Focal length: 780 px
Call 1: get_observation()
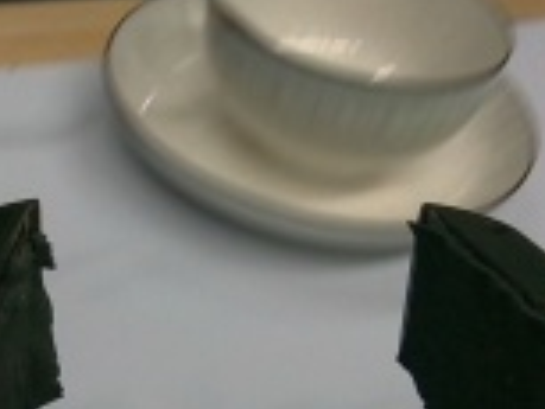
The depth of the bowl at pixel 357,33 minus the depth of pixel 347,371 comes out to nine centimetres.
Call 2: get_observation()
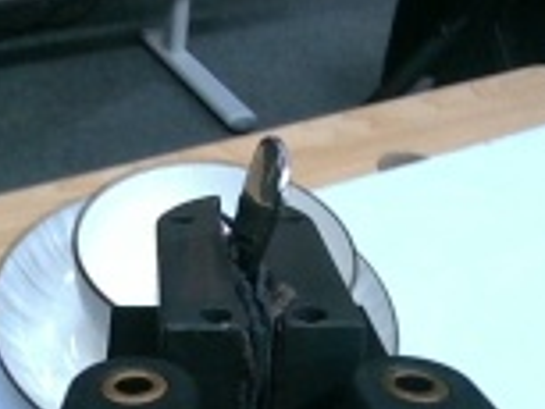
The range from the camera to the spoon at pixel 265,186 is eleven centimetres.
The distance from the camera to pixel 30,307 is thirty-four centimetres.
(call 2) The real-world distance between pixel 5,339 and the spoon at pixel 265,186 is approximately twenty-four centimetres.
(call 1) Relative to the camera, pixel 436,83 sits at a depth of twenty-seven centimetres.
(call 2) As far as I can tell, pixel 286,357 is eight centimetres from the camera.
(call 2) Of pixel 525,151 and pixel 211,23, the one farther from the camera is pixel 211,23.
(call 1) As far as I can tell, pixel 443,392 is ten centimetres from the camera.
